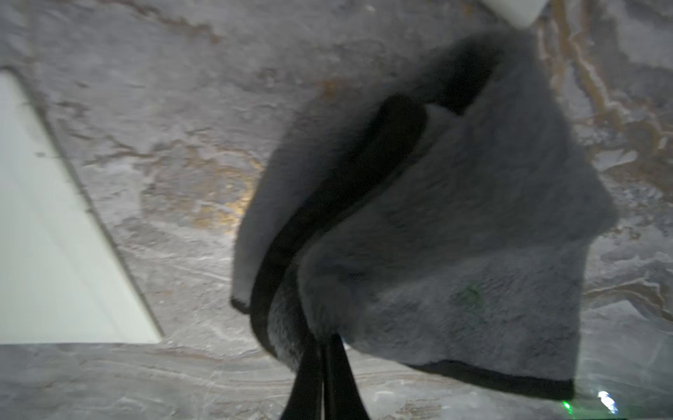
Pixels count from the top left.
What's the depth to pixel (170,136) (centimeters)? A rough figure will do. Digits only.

11

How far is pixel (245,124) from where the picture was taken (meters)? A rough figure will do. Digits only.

0.10

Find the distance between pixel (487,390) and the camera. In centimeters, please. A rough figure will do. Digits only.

17

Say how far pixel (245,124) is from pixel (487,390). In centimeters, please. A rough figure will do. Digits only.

22

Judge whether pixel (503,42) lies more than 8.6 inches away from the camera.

No.

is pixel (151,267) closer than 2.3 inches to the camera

No.

